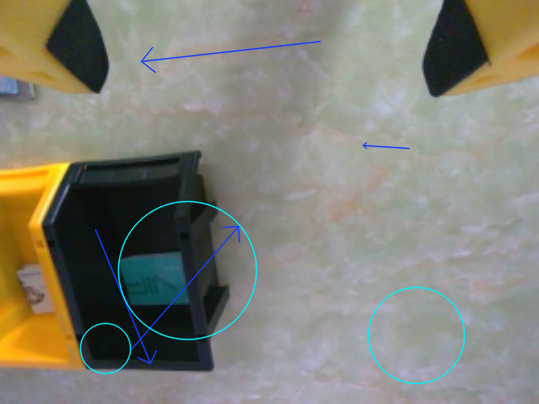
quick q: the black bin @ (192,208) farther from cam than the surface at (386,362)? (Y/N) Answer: N.
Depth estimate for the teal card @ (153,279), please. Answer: 33.8cm.
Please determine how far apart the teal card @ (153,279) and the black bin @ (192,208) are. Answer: 11.8cm.
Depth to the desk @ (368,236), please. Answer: 30.9cm.
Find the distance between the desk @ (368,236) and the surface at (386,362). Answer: 14.6cm.
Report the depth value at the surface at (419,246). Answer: 30.7cm.
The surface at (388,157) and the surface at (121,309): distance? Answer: 30.2cm.
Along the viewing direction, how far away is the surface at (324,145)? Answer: 29.1cm.
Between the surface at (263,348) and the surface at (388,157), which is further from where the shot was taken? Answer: The surface at (263,348).
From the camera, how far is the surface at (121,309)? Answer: 33.9cm.
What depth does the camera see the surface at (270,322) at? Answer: 35.0cm.
